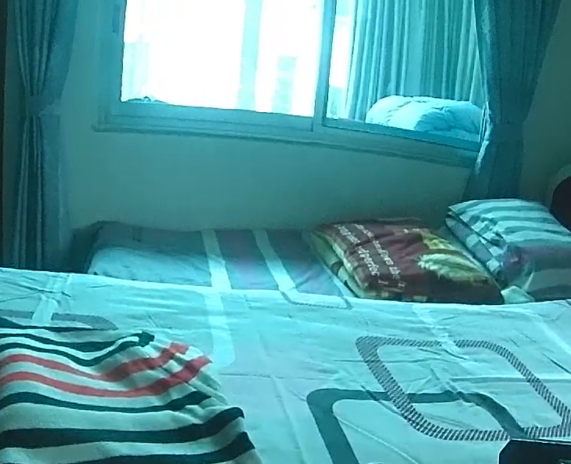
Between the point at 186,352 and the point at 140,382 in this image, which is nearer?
the point at 140,382

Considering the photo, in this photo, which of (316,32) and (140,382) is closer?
(140,382)

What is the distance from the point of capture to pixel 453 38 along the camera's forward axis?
343.8 cm

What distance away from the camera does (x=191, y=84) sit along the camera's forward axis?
2.28 metres

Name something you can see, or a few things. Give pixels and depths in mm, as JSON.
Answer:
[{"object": "striped pillow", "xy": [526, 244], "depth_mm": 1921}, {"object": "bed", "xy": [360, 412], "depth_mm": 634}, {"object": "striped garment", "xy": [110, 420], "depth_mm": 455}, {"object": "dark red blanket", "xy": [392, 260], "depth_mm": 1805}]

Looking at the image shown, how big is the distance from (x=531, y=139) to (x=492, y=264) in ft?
2.69

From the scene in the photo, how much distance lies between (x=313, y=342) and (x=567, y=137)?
218.0cm

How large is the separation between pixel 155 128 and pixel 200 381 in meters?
1.75

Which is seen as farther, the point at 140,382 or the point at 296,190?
the point at 296,190

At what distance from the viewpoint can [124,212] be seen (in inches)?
85.28

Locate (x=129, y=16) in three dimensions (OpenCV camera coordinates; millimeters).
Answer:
(-563, -855, 2123)

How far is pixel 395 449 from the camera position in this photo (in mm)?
574

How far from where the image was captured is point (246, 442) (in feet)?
1.51

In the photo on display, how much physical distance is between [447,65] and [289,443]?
3.40m

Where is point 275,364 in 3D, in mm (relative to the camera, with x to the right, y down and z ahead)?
(-11, 163, 711)

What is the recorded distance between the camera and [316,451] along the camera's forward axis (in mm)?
544

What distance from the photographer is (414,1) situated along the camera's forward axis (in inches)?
134.53

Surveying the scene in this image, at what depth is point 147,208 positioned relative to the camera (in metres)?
2.19
